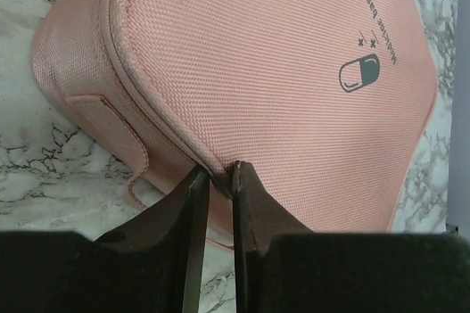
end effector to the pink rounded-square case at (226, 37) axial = 0.028m
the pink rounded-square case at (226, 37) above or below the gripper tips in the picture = above
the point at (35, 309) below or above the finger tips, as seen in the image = below
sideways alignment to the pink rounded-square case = right 0.003m
